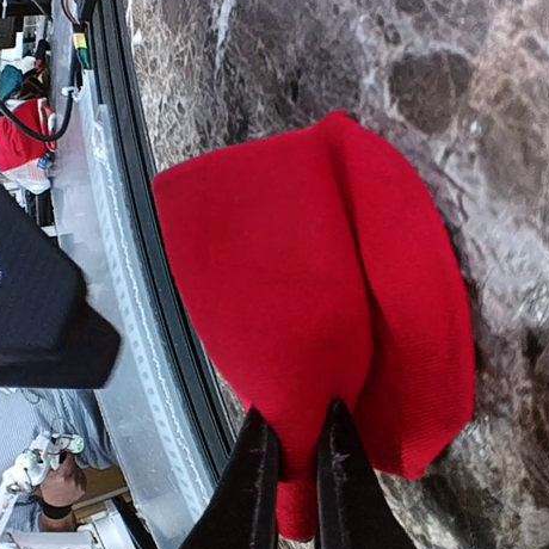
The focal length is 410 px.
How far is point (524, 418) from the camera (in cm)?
6.1
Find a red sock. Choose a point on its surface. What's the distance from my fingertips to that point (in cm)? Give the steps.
Where the fingertips would meet: at (300, 424), depth ~ 8.1 cm
Red sock: at (310, 253), depth ~ 7.3 cm
Ahead = object depth - fingertip depth = 7.3 - 8.1 = -0.8 cm
Right of the fingertips ~ 0.2 cm
Down from the fingertips ~ -3.4 cm
Distance = sqrt(ahead**2 + right**2 + down**2) = sqrt((-0.8)**2 + 0.2**2 + (-3.4)**2) = 3.5 cm
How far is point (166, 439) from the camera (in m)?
0.246
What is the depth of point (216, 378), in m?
0.164
